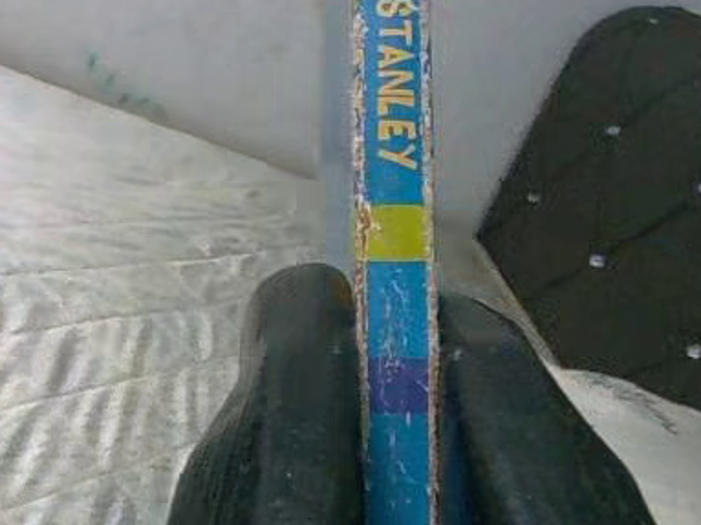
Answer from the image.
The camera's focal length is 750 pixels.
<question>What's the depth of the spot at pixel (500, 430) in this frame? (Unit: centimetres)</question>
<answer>The spot at pixel (500, 430) sits about 6.5 centimetres away.</answer>
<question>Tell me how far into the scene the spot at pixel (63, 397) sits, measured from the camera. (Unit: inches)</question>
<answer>25.6 inches.</answer>
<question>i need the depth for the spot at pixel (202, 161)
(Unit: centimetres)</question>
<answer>Its depth is about 129.1 centimetres.</answer>
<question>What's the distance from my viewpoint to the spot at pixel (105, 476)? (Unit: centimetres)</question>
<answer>Roughly 59.4 centimetres.</answer>
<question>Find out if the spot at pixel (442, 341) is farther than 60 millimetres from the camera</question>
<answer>yes</answer>
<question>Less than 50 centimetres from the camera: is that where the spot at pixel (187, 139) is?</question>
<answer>no</answer>
